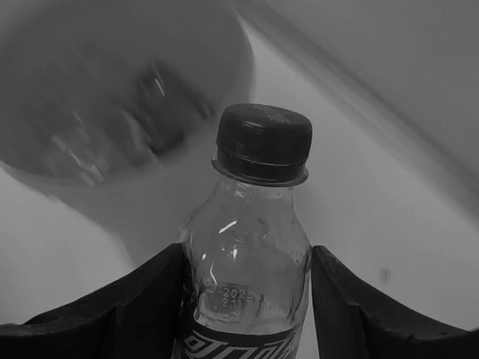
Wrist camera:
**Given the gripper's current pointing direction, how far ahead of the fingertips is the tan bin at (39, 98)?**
24.5 centimetres more.

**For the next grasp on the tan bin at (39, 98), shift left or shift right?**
Left, as far as I can tell.

